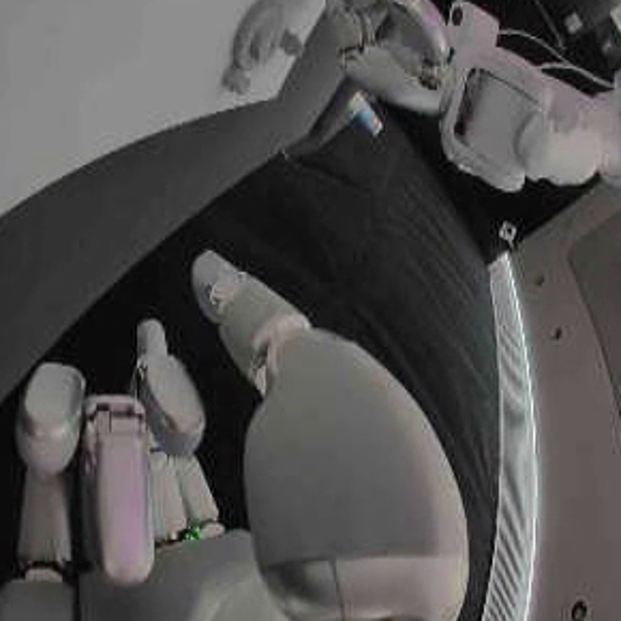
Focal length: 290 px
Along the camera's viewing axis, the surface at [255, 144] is 47.1 centimeters out.
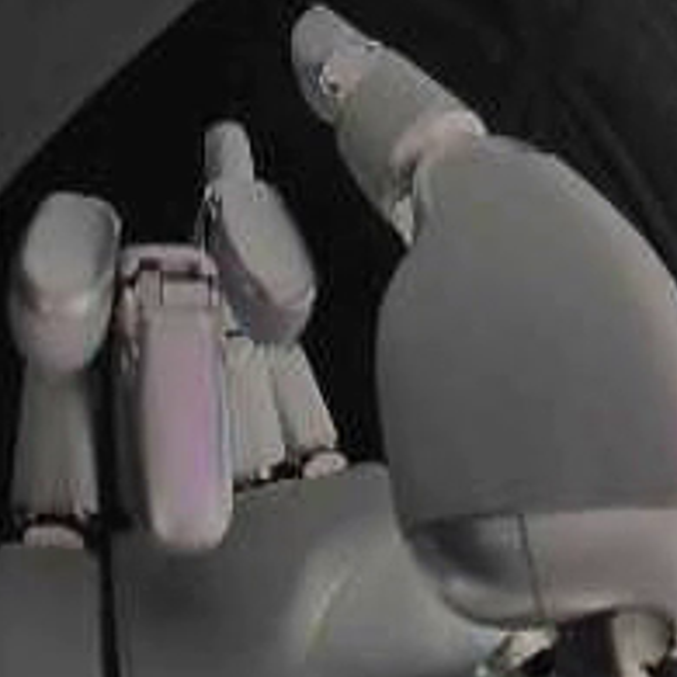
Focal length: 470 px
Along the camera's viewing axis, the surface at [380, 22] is 73.1 centimeters out.
